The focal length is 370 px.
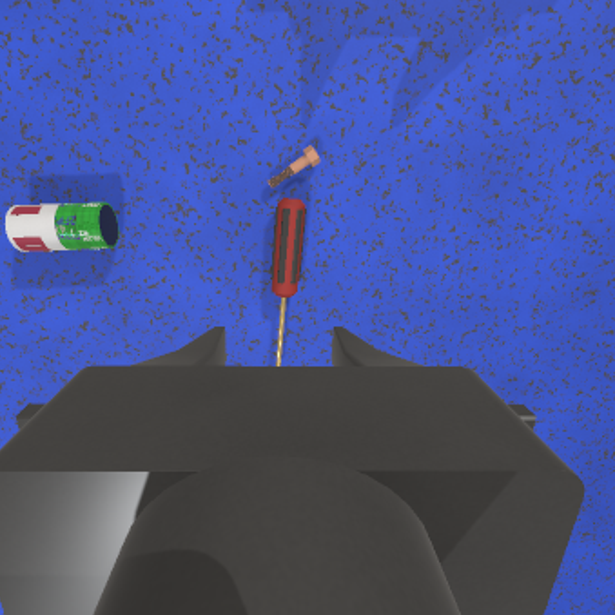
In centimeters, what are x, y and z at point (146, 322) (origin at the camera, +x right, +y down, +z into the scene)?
(-10.9, 0.8, 24.0)

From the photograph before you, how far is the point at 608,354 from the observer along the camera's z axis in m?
0.28

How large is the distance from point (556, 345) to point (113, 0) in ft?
1.11

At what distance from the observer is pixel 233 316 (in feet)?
0.80

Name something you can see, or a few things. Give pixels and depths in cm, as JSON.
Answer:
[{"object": "bolt", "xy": [296, 165], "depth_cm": 20.8}, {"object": "screwdriver", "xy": [287, 256], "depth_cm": 21.6}, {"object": "battery", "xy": [62, 227], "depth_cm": 19.0}]

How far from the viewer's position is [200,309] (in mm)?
240

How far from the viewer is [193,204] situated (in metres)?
0.22

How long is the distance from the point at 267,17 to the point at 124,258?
0.513 ft

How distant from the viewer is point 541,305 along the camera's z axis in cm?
26.1

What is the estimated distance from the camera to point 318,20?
0.628 ft

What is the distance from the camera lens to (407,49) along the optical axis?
0.658ft

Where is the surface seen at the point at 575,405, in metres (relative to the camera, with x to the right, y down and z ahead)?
(0.196, 0.071, 0.293)

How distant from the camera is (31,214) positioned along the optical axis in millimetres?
189
